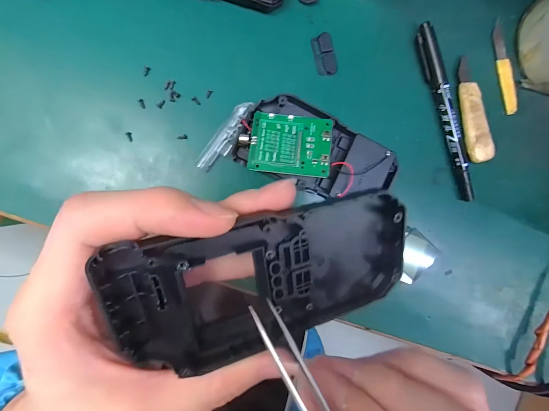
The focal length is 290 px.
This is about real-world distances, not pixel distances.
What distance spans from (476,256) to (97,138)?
30.7cm

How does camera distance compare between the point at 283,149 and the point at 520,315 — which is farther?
the point at 520,315

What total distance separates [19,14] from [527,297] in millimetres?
438

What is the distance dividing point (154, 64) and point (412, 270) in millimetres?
248

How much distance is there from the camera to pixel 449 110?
0.719ft

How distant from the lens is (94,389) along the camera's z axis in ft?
0.34

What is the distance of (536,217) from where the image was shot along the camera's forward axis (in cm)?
24.7

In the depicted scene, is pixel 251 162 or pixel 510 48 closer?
pixel 251 162

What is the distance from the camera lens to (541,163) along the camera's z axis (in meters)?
0.24

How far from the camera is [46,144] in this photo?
0.20 metres

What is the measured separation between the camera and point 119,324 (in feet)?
0.31

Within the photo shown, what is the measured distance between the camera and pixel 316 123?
20.4cm

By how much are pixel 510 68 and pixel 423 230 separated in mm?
147

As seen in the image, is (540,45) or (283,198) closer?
(283,198)

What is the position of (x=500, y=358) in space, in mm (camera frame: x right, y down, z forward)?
(193, 131, 248)

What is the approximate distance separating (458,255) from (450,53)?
162 mm

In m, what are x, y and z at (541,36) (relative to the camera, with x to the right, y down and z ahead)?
(0.195, -0.123, 0.211)

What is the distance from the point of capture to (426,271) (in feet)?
0.77

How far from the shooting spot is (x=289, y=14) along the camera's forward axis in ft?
0.69

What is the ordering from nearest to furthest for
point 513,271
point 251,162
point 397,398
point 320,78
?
point 397,398
point 251,162
point 320,78
point 513,271

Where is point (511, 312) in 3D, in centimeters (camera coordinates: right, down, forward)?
(20.3, 9.2, 24.8)

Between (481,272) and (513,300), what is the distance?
41mm

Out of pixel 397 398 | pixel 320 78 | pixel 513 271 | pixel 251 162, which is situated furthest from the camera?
pixel 513 271
